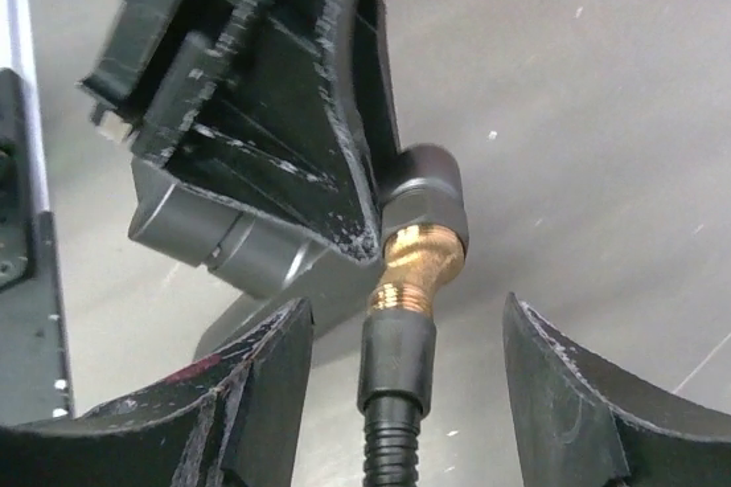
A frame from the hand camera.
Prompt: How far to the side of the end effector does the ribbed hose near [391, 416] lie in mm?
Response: left: 4

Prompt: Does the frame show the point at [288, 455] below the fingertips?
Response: yes

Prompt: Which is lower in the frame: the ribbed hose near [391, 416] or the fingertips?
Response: the ribbed hose near [391, 416]

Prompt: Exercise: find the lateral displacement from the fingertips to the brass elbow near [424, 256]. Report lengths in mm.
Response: right: 4

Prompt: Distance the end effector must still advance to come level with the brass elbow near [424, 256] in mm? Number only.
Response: 22

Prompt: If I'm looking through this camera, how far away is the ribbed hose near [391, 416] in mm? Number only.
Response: 132

